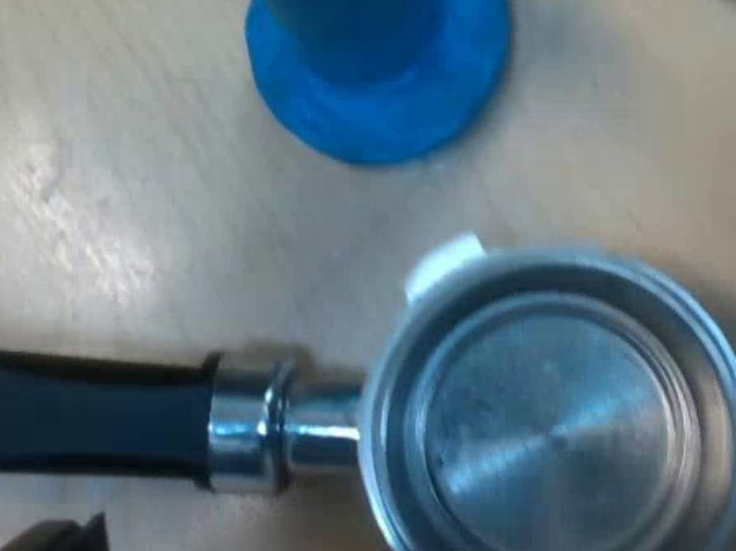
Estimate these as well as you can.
The spot at pixel (38, 394) has a depth from the camera of 18 cm.
Looking through the camera, the holder at (558, 435) is about 17 cm away.
Checking the spot at pixel (48, 358) against the spot at pixel (723, 381), the farther from the camera turns out to be the spot at pixel (48, 358).
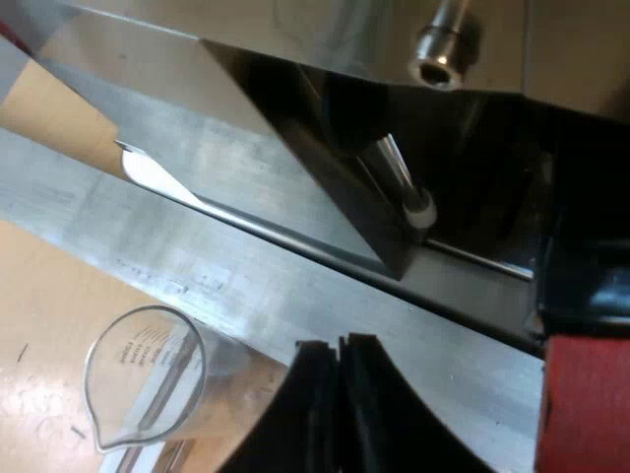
The spot at pixel (139, 118) has a depth from the camera of 22 cm.
Looking through the camera, the spot at pixel (407, 45) is about 10 cm away.
Checking the spot at pixel (199, 76) against the spot at pixel (217, 274), the farther from the camera turns out to be the spot at pixel (217, 274).
